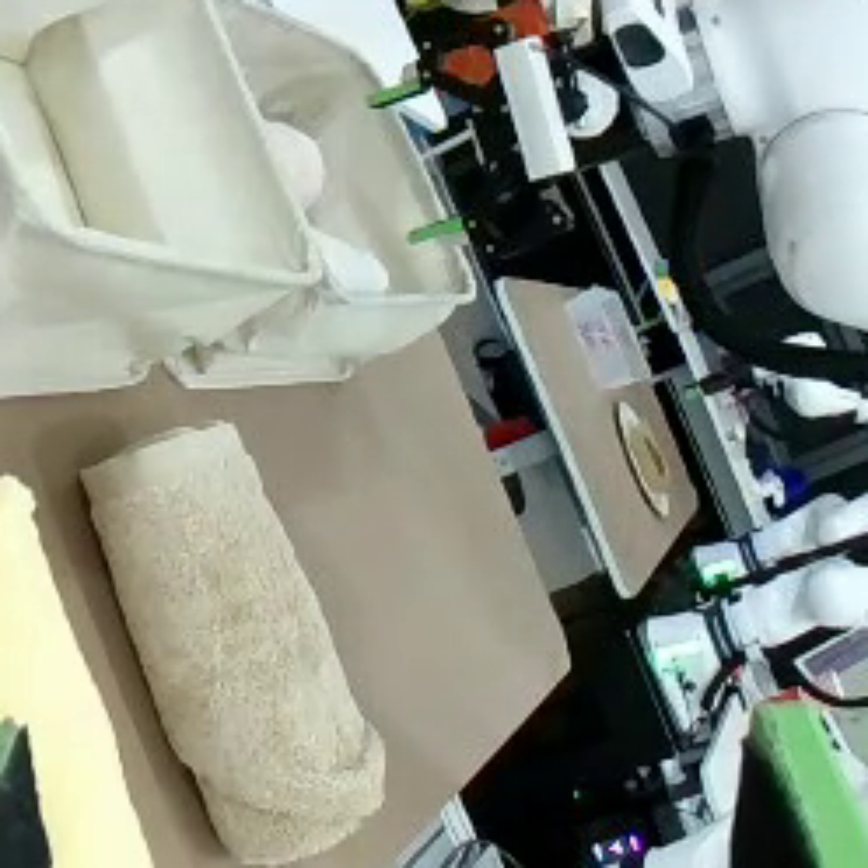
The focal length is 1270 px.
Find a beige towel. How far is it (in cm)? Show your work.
Pixel: (236, 638)
Opposite edges: (142, 441), (323, 851)
Size in pixels = sqrt((323 - 142)^2 + (851 - 441)^2) = 448 px
Actual size: about 20.7 cm
Depth = focal length * actual size / size in pixels = 1270 * 20.7 / 448 = 58.7 cm
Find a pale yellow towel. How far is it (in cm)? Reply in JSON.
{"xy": [1, 624], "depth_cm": 42.3}
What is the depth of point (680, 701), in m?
2.137
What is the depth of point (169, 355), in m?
0.704
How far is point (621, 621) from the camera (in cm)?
211.4
